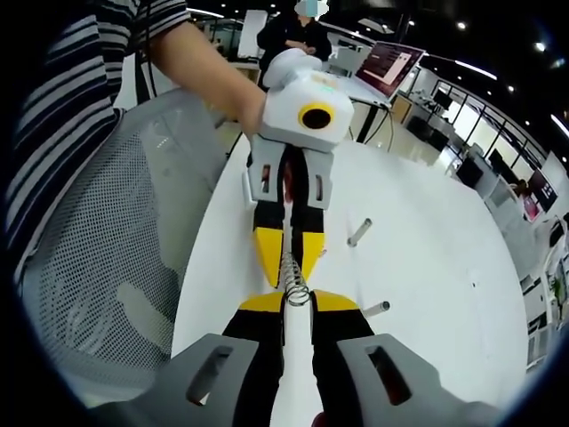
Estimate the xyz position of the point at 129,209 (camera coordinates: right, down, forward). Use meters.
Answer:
(-0.200, -0.002, 0.168)

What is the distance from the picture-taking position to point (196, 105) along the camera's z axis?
0.265 m

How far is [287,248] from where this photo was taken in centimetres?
26.4

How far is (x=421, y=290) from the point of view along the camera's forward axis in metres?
0.247

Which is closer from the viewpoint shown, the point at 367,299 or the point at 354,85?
the point at 367,299

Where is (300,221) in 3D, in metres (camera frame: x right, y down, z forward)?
(0.007, 0.009, 0.161)

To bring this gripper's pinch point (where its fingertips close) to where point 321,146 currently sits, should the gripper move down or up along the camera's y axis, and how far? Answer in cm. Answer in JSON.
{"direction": "up", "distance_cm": 12.2}

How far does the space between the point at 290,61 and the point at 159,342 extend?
13.16 inches

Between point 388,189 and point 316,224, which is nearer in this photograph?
point 316,224

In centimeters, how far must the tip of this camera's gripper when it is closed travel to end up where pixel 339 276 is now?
13.9

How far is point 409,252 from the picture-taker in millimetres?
300

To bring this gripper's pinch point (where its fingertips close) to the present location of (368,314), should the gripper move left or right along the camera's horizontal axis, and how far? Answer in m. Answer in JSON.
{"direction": "right", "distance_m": 0.087}

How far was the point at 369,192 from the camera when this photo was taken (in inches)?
15.43

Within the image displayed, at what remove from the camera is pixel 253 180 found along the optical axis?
154mm

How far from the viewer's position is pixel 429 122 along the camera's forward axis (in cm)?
348.9

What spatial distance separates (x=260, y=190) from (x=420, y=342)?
31.0 centimetres

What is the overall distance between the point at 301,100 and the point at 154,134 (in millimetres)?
224

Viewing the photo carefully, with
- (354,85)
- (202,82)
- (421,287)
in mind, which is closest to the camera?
(202,82)

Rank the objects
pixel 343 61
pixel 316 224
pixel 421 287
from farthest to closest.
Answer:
pixel 343 61 → pixel 421 287 → pixel 316 224

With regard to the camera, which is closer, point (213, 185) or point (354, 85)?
point (213, 185)

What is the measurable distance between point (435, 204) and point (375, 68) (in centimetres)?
54.6

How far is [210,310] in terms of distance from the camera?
0.183 meters

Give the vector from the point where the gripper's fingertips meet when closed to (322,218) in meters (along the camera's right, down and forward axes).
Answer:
(0.023, -0.056, 0.040)

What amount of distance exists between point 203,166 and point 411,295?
41.9 centimetres

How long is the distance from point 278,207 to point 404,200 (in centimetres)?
38.5

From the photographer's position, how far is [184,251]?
24.3cm

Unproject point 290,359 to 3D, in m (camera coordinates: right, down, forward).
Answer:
(-0.002, 0.164, 0.162)
